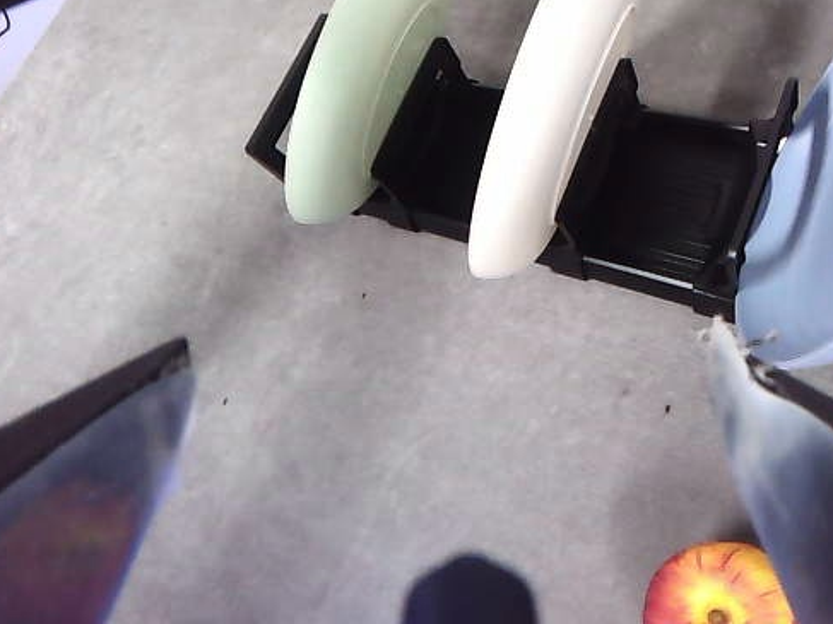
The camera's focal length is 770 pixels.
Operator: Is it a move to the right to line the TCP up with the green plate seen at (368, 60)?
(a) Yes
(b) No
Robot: (b)
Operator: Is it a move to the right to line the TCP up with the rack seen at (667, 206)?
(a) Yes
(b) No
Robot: (a)
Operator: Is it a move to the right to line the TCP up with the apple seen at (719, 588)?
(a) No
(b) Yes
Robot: (b)
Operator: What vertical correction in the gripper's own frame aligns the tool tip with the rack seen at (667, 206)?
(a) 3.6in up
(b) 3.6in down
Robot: (b)
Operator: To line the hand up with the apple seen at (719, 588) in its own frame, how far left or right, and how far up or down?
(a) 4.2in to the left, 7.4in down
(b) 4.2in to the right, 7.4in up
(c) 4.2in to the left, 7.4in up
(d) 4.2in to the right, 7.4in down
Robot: (d)
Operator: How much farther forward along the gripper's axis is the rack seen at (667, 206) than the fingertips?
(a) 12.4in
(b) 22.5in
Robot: (a)
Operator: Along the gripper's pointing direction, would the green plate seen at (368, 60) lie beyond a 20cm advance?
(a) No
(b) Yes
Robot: (b)
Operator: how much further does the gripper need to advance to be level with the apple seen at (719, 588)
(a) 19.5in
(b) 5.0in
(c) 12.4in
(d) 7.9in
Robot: (b)
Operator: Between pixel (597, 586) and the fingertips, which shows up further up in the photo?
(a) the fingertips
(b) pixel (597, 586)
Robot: (a)
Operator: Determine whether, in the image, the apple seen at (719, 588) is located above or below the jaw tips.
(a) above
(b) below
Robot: (b)
